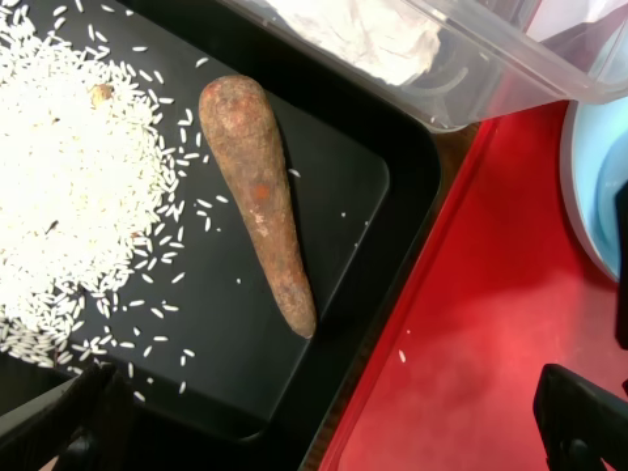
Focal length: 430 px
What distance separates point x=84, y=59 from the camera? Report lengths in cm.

About 19.4 cm.

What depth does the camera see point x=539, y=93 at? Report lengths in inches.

About 5.5 in.

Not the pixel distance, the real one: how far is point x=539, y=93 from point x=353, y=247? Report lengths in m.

About 0.112 m.

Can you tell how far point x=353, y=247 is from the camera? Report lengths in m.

About 0.221 m.

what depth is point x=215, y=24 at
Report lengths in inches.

About 7.3 in.

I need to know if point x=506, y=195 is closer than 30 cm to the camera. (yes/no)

Yes.

